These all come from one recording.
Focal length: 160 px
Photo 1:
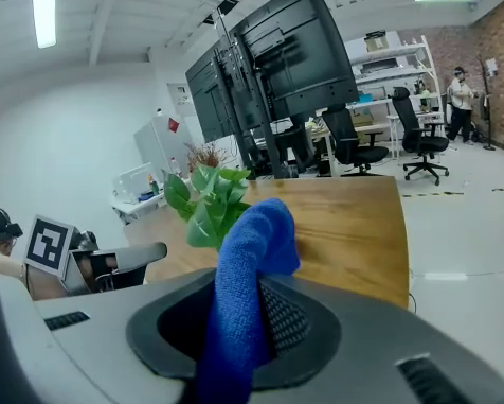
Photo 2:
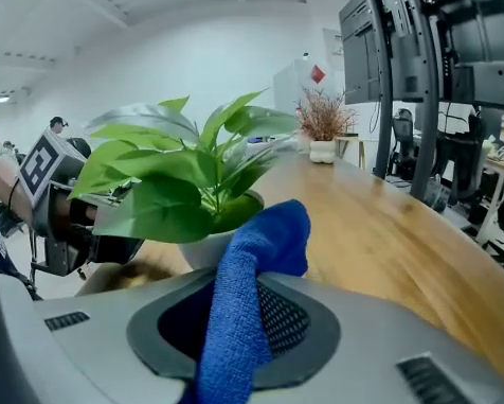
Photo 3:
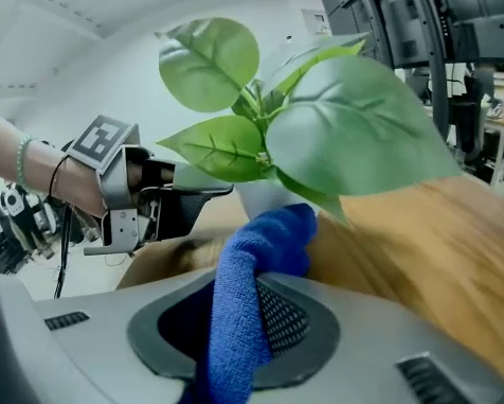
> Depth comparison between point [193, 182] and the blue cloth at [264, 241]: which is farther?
Point [193, 182].
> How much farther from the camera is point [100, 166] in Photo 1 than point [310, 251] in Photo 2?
124.1 cm.
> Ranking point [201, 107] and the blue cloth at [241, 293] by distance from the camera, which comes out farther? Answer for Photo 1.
Point [201, 107].
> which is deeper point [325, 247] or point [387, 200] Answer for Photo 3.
Point [387, 200].
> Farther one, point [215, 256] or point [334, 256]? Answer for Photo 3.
Point [215, 256].
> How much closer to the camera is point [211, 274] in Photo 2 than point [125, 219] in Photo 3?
3.7 cm.
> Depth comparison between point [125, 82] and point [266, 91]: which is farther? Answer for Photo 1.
Point [125, 82].
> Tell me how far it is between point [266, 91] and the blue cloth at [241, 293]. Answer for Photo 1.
95.3 cm.
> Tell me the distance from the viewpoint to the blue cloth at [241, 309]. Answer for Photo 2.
7.4 cm.
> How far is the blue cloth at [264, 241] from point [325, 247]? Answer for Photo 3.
8.8 cm.
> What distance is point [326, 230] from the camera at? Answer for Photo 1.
31.1 cm.
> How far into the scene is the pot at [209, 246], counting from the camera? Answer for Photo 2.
12.3 cm.
